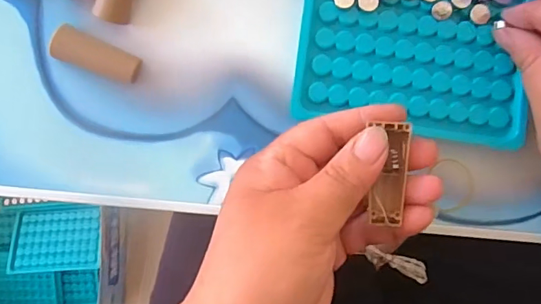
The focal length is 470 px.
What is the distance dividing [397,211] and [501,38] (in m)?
0.117

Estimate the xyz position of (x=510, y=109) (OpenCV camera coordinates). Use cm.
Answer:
(13.8, -2.5, 26.4)

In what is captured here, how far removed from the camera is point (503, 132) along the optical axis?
26.4 centimetres

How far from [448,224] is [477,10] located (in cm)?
12.5

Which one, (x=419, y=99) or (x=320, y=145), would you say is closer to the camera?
(x=320, y=145)

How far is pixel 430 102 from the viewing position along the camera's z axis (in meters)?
0.263

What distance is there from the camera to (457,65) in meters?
0.263

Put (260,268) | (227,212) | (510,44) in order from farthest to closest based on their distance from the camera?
(510,44) > (227,212) > (260,268)

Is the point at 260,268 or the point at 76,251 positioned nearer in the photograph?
the point at 260,268

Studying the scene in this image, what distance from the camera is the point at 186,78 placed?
0.913 feet

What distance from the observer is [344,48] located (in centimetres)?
26.2

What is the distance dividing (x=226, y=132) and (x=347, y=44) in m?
0.086

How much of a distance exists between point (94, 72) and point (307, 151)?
0.439 feet

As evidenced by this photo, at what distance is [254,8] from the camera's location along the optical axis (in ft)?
0.915

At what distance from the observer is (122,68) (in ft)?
0.868

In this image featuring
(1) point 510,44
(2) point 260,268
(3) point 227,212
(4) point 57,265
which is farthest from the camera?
(4) point 57,265

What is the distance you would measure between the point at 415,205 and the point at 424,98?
70 mm

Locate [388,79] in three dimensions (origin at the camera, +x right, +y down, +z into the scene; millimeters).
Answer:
(67, -42, 262)

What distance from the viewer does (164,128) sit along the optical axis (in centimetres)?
27.7

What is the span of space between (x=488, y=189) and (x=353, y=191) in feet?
0.379

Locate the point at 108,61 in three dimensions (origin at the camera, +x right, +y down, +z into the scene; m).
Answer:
(-0.092, -0.052, 0.264)

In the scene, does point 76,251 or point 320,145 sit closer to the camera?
point 320,145

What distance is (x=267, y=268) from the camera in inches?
7.74
